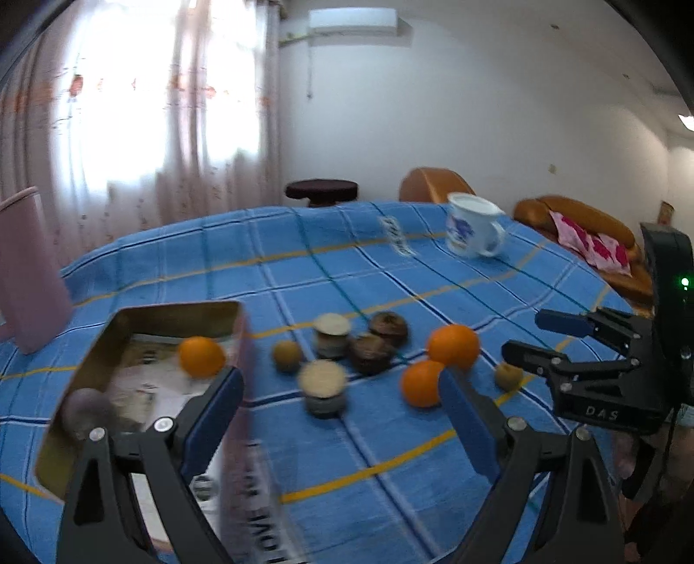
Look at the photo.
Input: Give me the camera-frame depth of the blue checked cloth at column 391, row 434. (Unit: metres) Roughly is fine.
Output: Maybe 0.17 metres.
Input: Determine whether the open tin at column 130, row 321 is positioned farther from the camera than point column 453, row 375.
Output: yes
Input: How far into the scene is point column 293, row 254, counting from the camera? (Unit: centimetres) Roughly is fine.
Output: Roughly 39 centimetres from the viewpoint.
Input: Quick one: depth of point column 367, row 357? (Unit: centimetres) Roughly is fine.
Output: Looks like 21 centimetres.
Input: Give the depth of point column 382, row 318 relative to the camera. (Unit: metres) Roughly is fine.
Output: I'd estimate 0.25 metres.
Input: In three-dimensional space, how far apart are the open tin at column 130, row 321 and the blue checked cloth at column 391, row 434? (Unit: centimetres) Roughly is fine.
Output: Somewhere around 26 centimetres.
